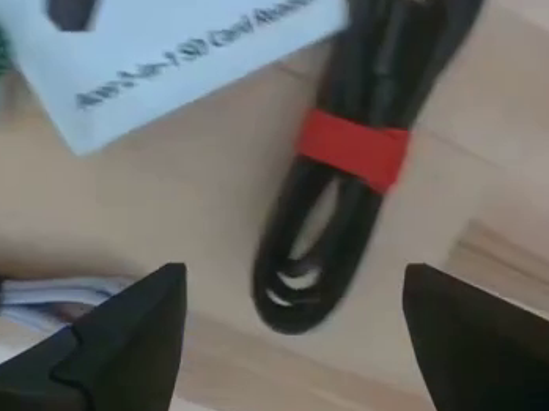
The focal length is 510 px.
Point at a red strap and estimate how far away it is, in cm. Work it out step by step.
Pixel: (364, 150)
Edge pixels: (300, 134), (401, 164)
Size in pixels = sqrt((401 - 300)^2 + (164 - 134)^2) = 105 px
True size: about 3.0 cm
Depth = focal length * true size / size in pixels = 510 * 3.0 / 105 = 14.6 cm
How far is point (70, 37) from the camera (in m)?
0.12
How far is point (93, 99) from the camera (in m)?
0.13
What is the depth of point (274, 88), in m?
0.16
